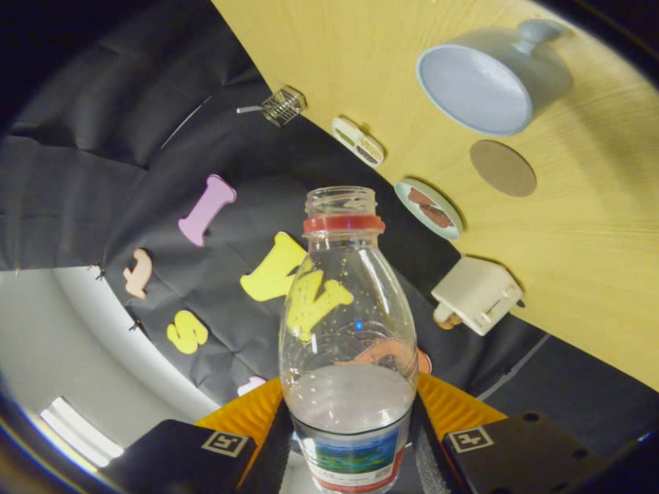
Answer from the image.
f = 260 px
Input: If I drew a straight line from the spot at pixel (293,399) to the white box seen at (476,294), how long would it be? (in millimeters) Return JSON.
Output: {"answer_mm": 526}
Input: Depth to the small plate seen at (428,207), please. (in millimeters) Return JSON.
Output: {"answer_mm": 586}
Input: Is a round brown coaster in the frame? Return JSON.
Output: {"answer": true}
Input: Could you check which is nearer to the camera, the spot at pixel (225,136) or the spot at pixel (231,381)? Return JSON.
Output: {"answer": "spot at pixel (225,136)"}
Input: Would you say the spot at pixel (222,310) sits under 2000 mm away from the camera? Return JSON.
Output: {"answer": true}
